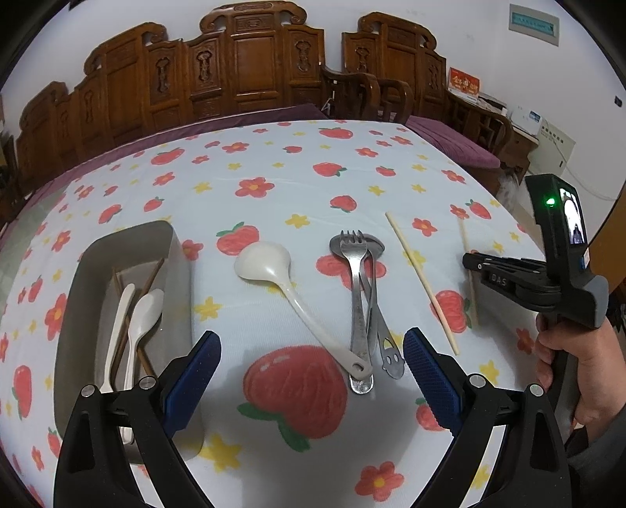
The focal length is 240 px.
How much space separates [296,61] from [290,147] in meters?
0.893

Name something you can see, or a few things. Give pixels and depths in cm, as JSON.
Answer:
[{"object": "metal spoon", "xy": [376, 250], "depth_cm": 24.2}, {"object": "white ladle", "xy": [274, 273], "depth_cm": 21.3}, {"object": "metal fork", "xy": [356, 281], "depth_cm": 22.1}, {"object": "white cloth", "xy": [297, 184], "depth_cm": 33.4}, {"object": "grey tray", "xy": [180, 273], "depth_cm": 18.6}]

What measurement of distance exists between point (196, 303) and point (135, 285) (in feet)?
0.270

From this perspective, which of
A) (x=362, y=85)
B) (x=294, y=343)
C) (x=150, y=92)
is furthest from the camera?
(x=150, y=92)

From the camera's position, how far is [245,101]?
3.043 ft

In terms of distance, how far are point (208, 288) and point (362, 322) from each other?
146mm

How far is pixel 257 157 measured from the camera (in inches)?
15.33

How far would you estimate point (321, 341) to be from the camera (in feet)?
0.619

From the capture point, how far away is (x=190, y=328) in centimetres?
18.2

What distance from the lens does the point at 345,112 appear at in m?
0.786

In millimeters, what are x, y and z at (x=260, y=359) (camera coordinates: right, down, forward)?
(-41, 74, 176)

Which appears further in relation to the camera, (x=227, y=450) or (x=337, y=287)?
(x=337, y=287)

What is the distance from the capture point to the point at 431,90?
1.038 meters

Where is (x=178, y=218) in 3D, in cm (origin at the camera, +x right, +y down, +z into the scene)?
(-17.7, -6.2, 27.9)

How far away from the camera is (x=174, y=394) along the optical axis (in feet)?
0.212

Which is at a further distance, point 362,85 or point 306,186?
point 362,85

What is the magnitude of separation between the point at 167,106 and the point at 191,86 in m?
0.153

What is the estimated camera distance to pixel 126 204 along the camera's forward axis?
0.992 ft
